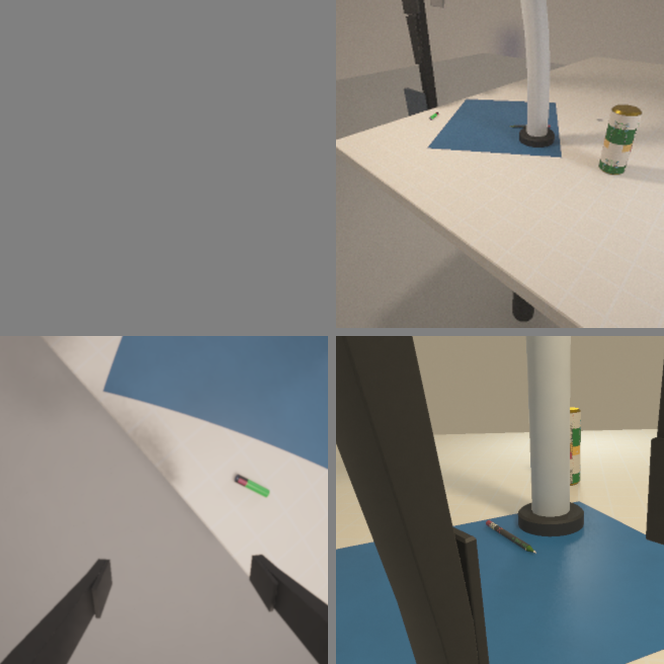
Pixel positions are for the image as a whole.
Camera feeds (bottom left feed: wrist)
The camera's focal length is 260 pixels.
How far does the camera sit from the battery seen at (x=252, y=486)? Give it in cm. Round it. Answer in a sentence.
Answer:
Measured from the camera, the battery seen at (x=252, y=486) is 28 cm away.
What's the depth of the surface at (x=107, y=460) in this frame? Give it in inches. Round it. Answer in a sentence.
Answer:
The surface at (x=107, y=460) sits 42 in from the camera.
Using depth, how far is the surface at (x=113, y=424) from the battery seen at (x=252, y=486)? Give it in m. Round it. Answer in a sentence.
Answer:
The Euclidean distance from the surface at (x=113, y=424) to the battery seen at (x=252, y=486) measures 0.86 m.
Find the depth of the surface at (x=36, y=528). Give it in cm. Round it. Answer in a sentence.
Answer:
The surface at (x=36, y=528) sits 110 cm from the camera.
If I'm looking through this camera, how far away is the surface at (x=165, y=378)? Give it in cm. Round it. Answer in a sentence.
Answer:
From where the picture was taken, the surface at (x=165, y=378) is about 27 cm away.
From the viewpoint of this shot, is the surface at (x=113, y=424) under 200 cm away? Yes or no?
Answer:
Yes
